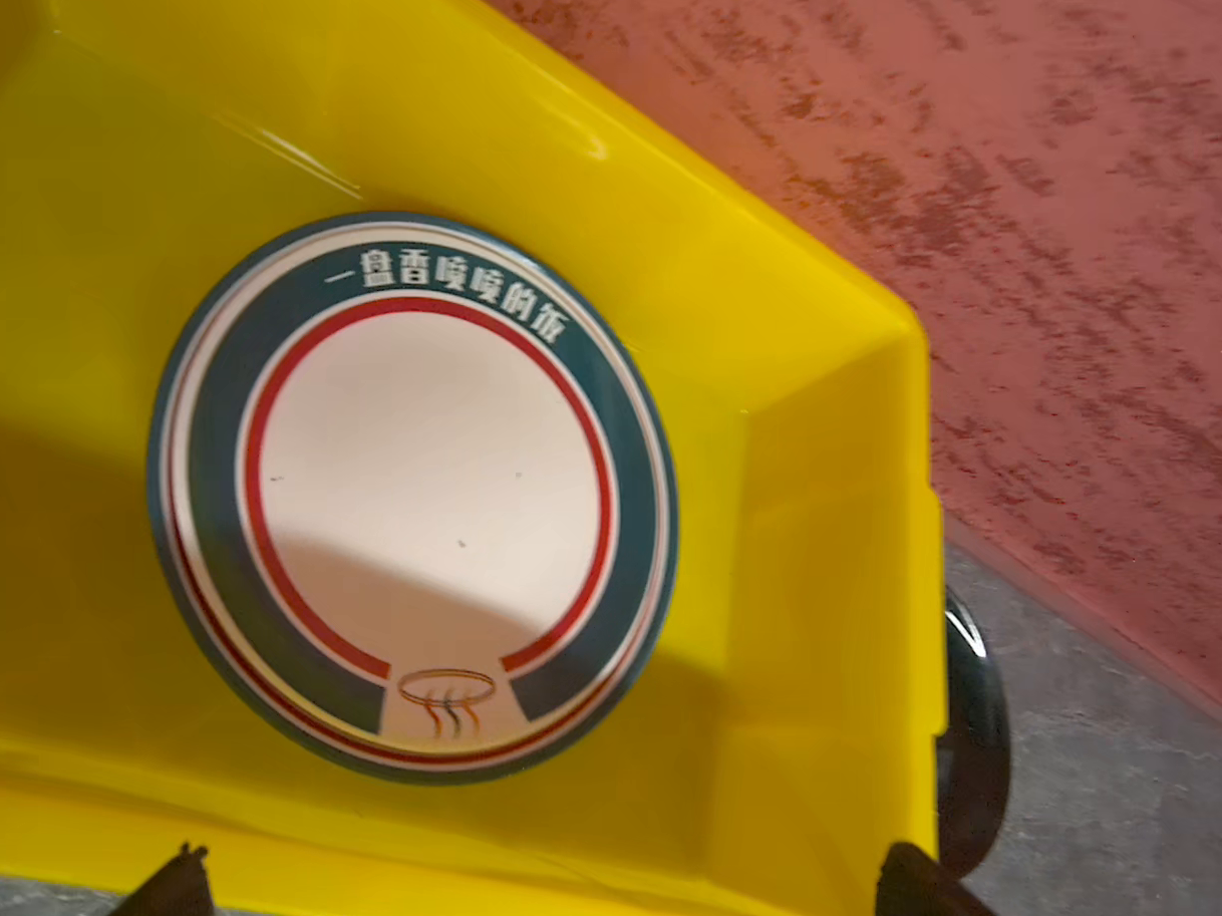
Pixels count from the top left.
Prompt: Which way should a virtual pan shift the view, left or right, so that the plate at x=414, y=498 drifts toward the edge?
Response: right

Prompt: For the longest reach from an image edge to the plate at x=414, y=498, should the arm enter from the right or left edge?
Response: right

